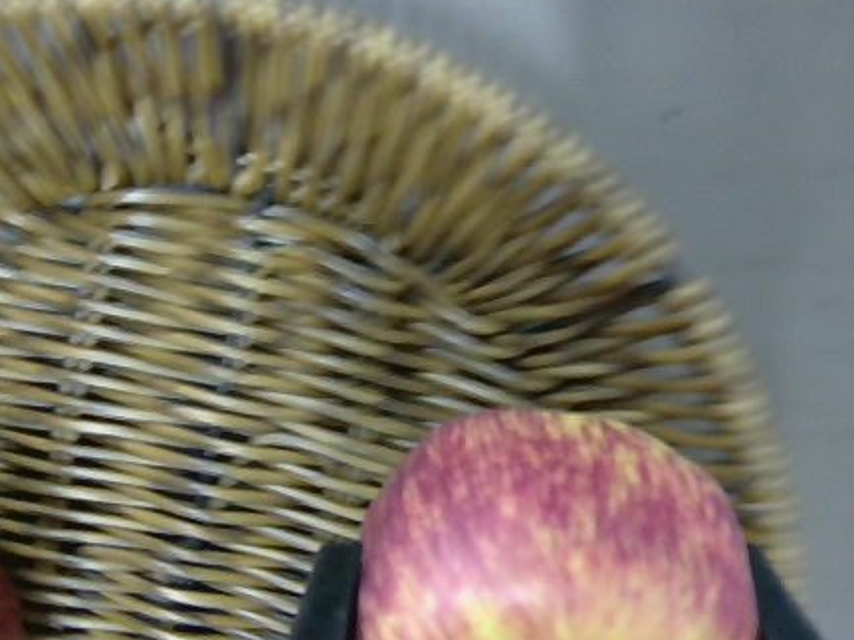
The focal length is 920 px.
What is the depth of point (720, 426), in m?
0.169
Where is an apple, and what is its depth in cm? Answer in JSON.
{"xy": [557, 613], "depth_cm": 11.2}
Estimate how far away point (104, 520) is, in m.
0.203
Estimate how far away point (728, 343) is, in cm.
16.1
